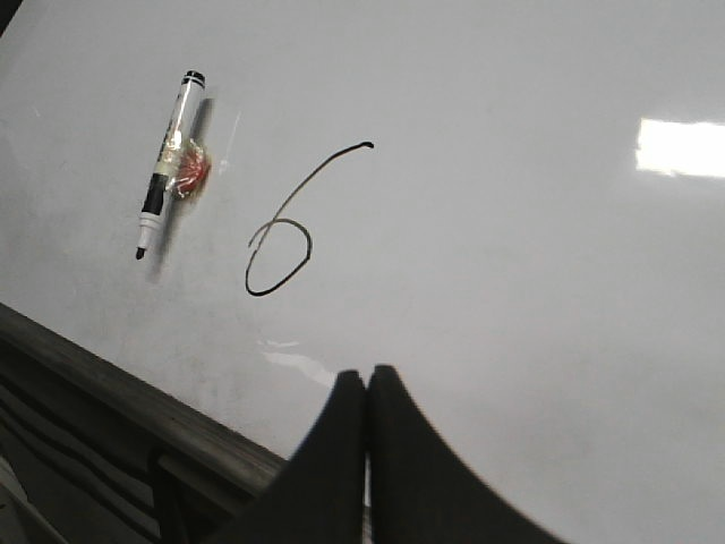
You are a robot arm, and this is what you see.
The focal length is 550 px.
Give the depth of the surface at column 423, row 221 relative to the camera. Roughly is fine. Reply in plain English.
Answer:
Along the camera's viewing axis, the surface at column 423, row 221 is 29 centimeters out.
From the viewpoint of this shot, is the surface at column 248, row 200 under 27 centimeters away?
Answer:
No.
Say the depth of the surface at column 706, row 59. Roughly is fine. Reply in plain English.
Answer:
From the lens, the surface at column 706, row 59 is about 25 centimeters away.
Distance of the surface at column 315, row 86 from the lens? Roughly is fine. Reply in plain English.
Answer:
From where the picture was taken, the surface at column 315, row 86 is about 37 centimeters away.
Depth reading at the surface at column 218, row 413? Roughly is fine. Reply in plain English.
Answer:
Along the camera's viewing axis, the surface at column 218, row 413 is 32 centimeters out.
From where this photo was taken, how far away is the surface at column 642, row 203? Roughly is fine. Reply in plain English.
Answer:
Judging by eye, the surface at column 642, row 203 is 24 centimeters from the camera.
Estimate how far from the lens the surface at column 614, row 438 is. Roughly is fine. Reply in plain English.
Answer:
Measured from the camera, the surface at column 614, row 438 is 22 centimeters away.
